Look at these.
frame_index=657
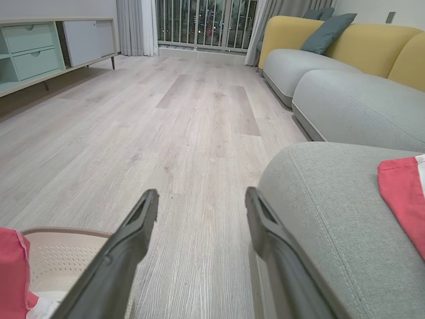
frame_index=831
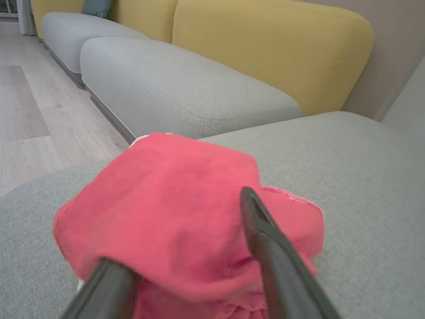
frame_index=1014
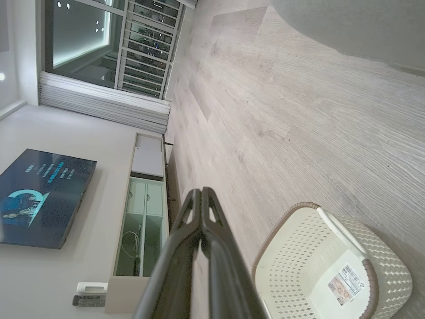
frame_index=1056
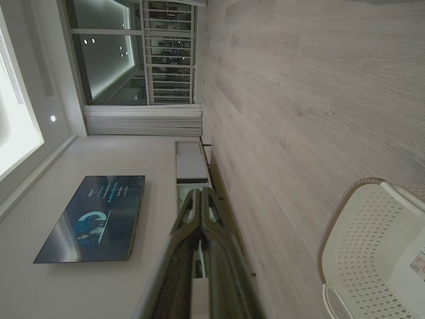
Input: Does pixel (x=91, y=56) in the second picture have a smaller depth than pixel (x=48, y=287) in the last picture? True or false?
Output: true
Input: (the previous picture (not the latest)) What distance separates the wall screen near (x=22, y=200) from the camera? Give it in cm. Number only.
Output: 164.8
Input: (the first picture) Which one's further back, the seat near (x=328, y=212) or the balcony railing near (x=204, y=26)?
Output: balcony railing
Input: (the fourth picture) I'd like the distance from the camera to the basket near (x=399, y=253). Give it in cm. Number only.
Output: 49.7
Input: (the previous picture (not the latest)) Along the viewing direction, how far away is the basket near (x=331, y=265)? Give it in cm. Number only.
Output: 54.5
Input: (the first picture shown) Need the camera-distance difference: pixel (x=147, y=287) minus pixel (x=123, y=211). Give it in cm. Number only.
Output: -20.1
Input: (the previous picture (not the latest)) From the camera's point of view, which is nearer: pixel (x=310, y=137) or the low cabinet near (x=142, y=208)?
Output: pixel (x=310, y=137)
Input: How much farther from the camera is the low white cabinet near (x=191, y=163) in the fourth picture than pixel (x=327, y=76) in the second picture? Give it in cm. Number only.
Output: 153.8
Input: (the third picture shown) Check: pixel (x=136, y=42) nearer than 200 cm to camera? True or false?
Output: false
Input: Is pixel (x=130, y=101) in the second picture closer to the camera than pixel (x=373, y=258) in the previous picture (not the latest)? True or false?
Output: false
